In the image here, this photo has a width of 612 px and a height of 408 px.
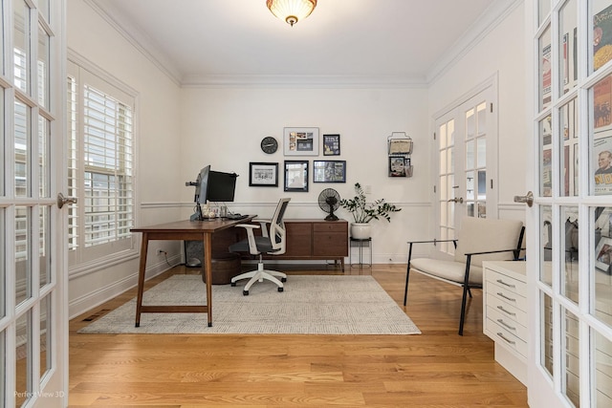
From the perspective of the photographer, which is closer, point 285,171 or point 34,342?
point 34,342

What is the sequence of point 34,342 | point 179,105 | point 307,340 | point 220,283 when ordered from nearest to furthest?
1. point 34,342
2. point 307,340
3. point 220,283
4. point 179,105

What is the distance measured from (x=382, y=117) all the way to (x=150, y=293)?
3.79 metres

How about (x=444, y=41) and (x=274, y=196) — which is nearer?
(x=444, y=41)

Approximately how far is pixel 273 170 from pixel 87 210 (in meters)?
2.43

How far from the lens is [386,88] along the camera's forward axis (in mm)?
4590

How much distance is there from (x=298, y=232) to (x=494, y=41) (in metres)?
2.97

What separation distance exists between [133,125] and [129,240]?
1260 millimetres

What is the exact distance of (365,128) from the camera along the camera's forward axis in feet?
15.1

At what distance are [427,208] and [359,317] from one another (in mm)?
2664

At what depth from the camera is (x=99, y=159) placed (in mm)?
2867

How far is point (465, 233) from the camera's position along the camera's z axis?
9.22 feet

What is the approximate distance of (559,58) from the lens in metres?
1.03

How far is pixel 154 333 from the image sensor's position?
2.18 meters

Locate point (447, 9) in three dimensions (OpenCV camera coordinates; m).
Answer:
(1.35, -1.87, 2.95)

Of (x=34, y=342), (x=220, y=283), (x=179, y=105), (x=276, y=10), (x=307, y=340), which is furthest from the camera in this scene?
(x=179, y=105)

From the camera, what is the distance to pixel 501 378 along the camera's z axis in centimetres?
163

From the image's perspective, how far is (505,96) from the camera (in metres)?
2.87

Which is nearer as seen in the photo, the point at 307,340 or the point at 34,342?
the point at 34,342

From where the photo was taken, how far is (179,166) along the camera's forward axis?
15.0 ft

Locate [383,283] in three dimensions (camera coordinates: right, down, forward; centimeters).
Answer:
(89, 91, 353)

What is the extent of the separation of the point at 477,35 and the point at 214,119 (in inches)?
138

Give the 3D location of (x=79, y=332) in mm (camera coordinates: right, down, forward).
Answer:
(-1605, 916, 2182)
